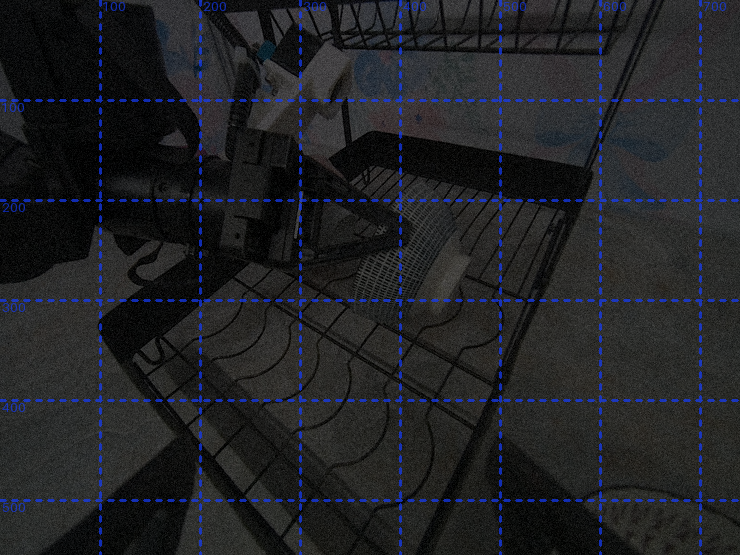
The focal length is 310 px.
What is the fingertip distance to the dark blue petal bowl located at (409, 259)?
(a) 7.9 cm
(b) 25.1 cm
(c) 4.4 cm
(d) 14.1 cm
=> (d)
